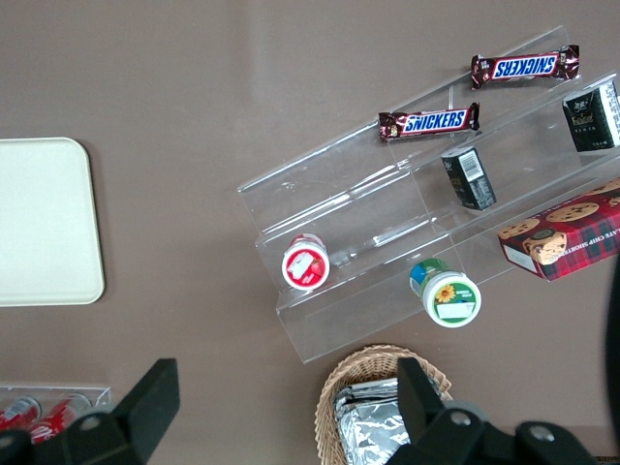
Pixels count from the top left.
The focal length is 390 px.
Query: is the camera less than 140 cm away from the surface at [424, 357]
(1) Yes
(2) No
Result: 1
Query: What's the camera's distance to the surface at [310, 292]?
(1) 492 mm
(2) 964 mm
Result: 1
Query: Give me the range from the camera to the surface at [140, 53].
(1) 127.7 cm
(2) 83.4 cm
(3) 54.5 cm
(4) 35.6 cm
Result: 3
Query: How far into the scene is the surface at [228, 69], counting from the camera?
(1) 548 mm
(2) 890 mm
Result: 1
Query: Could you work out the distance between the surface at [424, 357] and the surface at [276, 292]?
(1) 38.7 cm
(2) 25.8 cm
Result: 2
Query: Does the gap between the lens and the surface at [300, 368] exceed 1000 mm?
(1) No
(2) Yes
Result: 1
